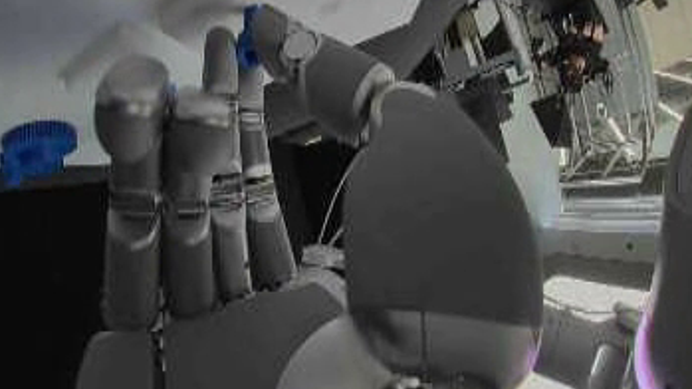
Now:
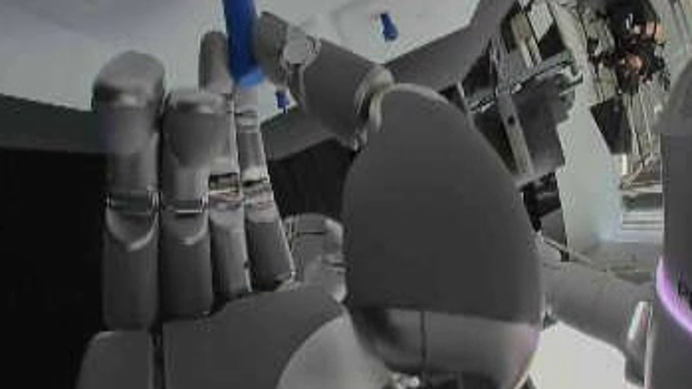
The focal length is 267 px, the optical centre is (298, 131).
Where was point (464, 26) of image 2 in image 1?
[406, 24]
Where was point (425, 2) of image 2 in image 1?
out of view
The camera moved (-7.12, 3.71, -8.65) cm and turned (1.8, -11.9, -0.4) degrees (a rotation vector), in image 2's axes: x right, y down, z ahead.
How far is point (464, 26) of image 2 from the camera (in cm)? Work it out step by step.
Same point in image 1: (406, 24)
Lens distortion: too large to triangulate
Estimated depth ≈ 32.9 cm
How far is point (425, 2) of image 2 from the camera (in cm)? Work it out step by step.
Same point in image 1: out of view, so can't triangulate
Estimated depth ≈ 23.0 cm
